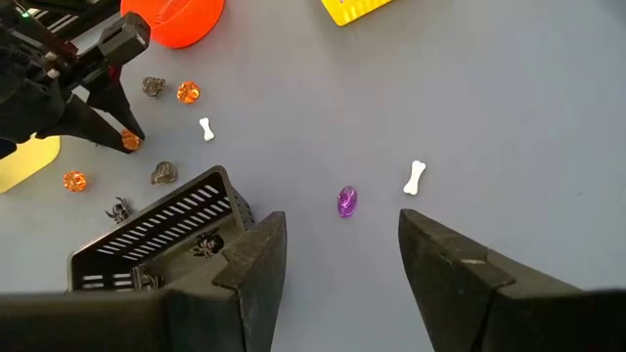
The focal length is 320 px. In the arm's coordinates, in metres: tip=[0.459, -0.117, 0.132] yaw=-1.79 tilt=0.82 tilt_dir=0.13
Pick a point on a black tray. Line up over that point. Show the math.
Black tray: at (161, 242)
Going straight down, the gripper lands at: (390, 271)
Offset right in the picture ≈ -0.192 m
Offset up in the picture ≈ 0.029 m
Picture right, in the arm's axes = (cos(yaw), sin(yaw)) = (cos(-1.79), sin(-1.79)) = (-0.217, -0.976)
Picture up, in the arm's axes = (-sin(yaw), cos(yaw)) = (0.976, -0.217)
Move = offset right × picture right + offset up × picture up = -0.192 × (-0.217, -0.976) + 0.029 × (0.976, -0.217) = (0.070, 0.181) m
Target = tip + move = (0.459, -0.117) + (0.070, 0.181) = (0.529, 0.064) m
Distance to move = √(0.070² + 0.181²) = 0.194 m
Lined up already (within 0.02 m)? 0.194 ≥ 0.02, so no
